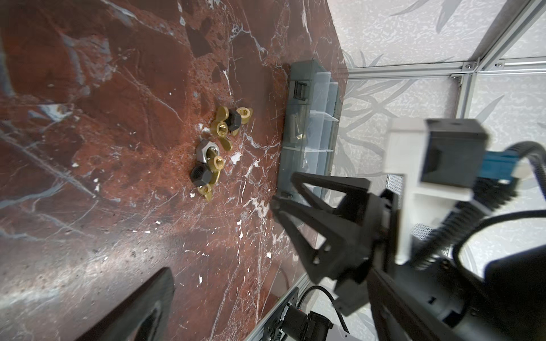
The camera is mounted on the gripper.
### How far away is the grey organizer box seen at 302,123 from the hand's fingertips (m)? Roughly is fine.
0.29 m

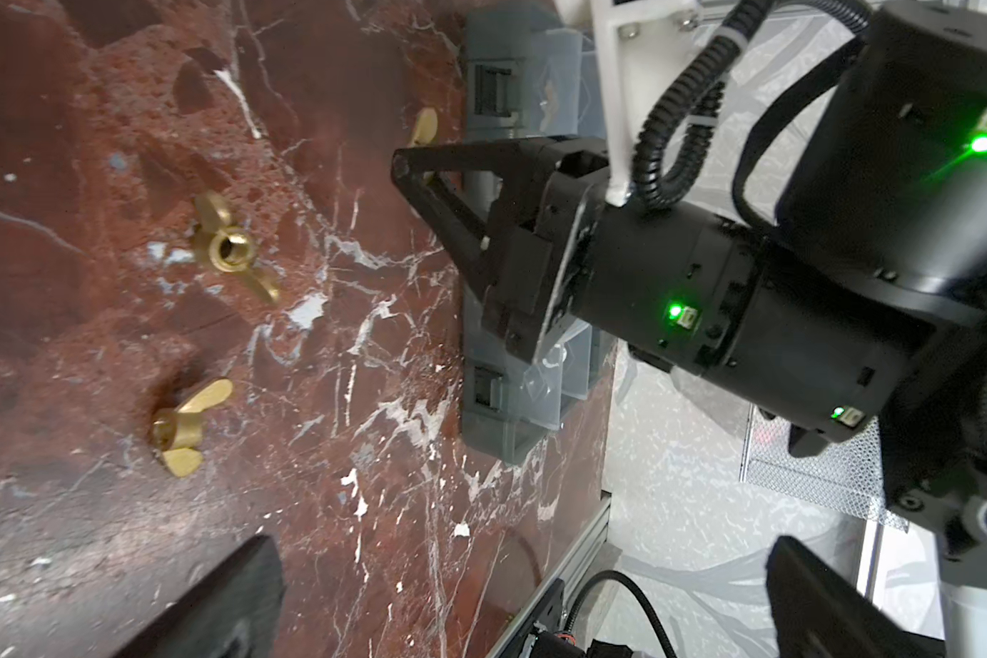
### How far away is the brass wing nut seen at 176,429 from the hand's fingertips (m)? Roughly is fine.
0.15 m

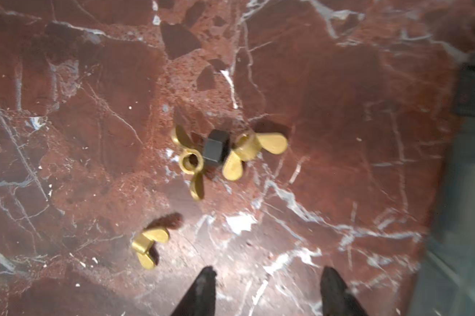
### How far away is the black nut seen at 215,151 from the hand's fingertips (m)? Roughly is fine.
0.08 m

